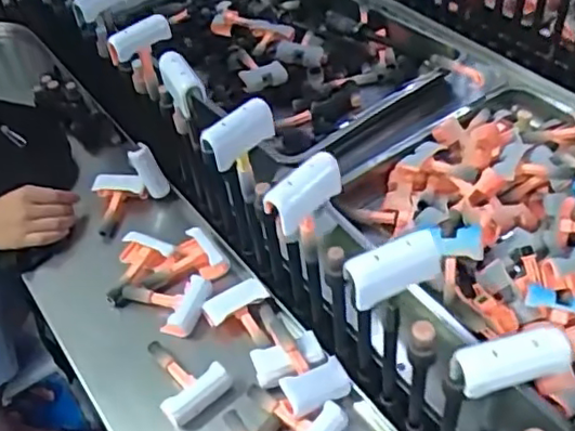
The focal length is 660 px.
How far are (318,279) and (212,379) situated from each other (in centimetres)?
16.8

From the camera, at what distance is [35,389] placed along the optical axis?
1.763 meters

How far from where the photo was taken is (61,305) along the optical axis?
873mm

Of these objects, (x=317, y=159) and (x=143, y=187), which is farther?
(x=143, y=187)

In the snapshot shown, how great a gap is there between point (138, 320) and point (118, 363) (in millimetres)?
61

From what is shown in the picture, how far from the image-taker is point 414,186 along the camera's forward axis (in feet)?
3.024

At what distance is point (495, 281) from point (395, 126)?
1.322ft

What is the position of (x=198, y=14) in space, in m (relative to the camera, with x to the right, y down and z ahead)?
(-0.182, -0.412, 1.347)

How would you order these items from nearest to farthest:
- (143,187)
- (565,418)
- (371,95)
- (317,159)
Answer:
(317,159), (565,418), (143,187), (371,95)

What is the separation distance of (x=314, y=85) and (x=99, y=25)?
0.368m

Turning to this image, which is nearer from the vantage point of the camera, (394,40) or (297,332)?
(297,332)

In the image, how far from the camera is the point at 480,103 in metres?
1.006

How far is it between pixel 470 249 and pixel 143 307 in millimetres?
410

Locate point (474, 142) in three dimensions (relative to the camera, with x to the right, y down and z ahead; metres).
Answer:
(0.262, -0.102, 0.931)

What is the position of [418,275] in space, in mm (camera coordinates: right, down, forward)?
(102, 47, 518)

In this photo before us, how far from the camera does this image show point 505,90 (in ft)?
3.313

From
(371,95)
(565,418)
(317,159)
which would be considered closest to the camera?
(317,159)

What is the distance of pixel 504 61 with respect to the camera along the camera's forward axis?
111.7 centimetres

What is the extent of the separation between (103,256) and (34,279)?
0.102 m

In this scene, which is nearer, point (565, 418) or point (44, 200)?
point (565, 418)

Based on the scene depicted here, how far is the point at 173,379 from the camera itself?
0.752 metres

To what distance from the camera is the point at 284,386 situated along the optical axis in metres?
0.686

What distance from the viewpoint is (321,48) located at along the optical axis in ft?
3.748
